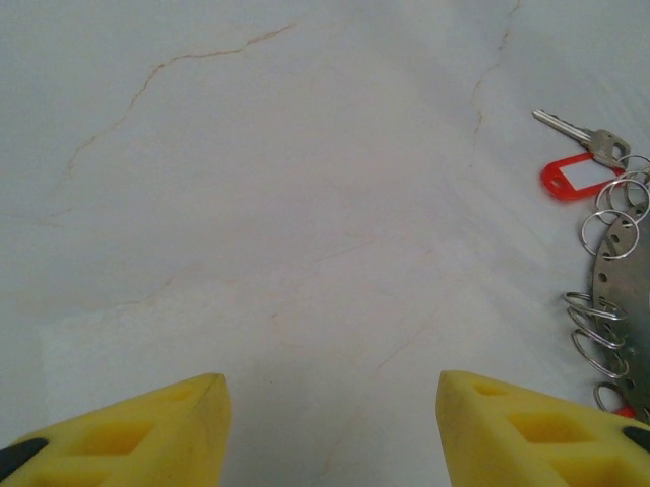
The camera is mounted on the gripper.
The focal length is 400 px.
The red tag at pixel (561, 177) lies roughly 17 centimetres from the fingertips.
The left/right displacement of the silver key at pixel (605, 146) relative to the tool tip is 14 centimetres right.
